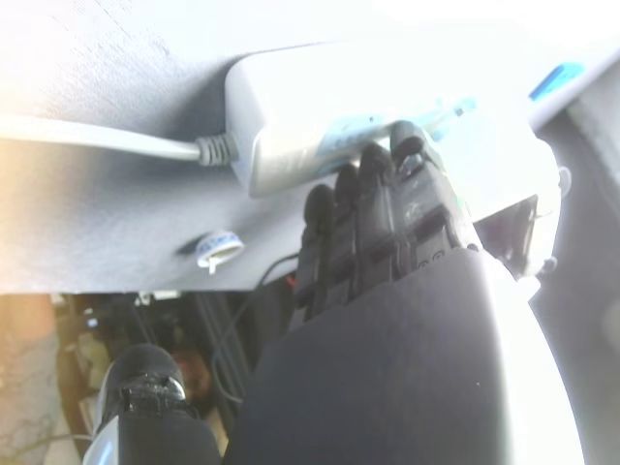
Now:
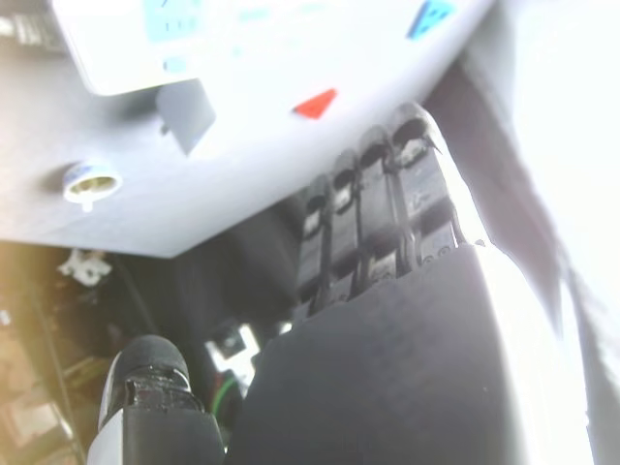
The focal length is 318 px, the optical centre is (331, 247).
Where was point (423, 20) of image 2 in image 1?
[552, 83]
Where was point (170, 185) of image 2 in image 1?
[274, 239]
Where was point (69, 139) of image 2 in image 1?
[211, 217]
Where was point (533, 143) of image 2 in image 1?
out of view
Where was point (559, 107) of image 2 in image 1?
out of view
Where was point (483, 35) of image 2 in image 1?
[601, 84]
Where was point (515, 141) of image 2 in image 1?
out of view
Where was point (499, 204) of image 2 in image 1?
[606, 261]
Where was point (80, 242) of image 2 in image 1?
[189, 287]
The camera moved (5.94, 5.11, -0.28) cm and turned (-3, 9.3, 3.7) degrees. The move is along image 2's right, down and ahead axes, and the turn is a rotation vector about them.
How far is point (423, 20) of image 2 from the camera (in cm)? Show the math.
Same point in image 1: (552, 83)
Lens distortion: small
Without the rotation = (552, 83) rotated by (3, -9.3, -3.7) degrees = (477, 66)
Disparity in x = 477 - 423 = 54 px
Pixels from centre = 477 - 331 = 146 px
Depth = (focal length * move right - pixels from centre * move ahead) / disparity = (318 * 5.94 - 146 * (-0.28)) / 54 = (1888.92 - (-40.88)) / 54 = 1929.8 / 54 = 35.7 cm
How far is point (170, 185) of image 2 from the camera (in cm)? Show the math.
Same point in image 1: (274, 239)
Lens distortion: small
Without the rotation = (274, 239) rotated by (3, -9.3, -3.7) degrees = (217, 227)
Disparity in x = 217 - 170 = 47 px
Pixels from centre = 217 - 331 = -114 px
Depth = (focal length * move right - pixels from centre * move ahead) / disparity = (318 * 5.94 - (-114) * (-0.28)) / 47 = (1888.92 - 31.92) / 47 = 1857 / 47 = 39.5 cm
